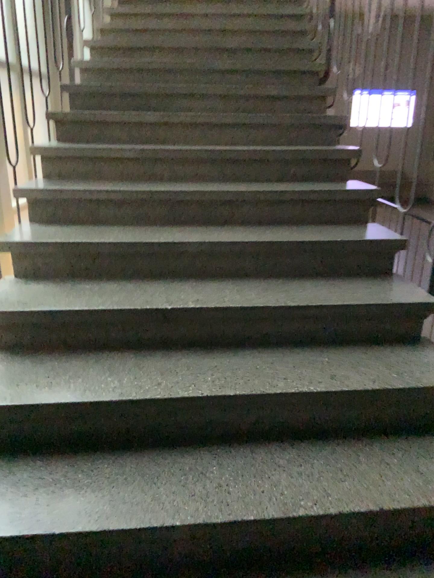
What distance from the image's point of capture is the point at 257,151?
8.14 feet

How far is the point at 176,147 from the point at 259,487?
178cm

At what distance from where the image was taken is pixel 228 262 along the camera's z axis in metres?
1.95

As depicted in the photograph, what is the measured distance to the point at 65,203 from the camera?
2.12m

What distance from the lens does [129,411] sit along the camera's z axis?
141 centimetres

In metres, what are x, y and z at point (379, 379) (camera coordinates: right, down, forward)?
(0.51, 0.30, 1.50)

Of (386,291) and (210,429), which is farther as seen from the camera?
(386,291)

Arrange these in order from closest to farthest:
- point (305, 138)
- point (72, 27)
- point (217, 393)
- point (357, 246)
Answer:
point (217, 393) → point (357, 246) → point (305, 138) → point (72, 27)

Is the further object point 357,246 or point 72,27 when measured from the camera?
point 72,27

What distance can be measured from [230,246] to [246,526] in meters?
1.04

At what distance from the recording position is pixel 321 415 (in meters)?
1.50

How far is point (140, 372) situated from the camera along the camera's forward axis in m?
1.52

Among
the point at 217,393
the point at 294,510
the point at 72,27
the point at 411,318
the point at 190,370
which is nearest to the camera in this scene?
the point at 294,510

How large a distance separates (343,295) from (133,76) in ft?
7.45

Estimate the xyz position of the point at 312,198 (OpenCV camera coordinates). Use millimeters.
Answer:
(436, -382, 2189)

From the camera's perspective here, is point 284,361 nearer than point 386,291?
Yes

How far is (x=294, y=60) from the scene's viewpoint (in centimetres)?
332

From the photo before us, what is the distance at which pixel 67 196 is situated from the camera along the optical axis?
2.12m

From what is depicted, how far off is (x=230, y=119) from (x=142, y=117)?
0.51 metres

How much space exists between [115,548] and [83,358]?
0.61 m

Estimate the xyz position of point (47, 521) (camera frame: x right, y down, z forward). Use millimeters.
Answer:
(-402, 570, 1146)

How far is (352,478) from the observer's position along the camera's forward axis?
1291mm

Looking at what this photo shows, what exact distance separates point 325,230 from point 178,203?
66 centimetres
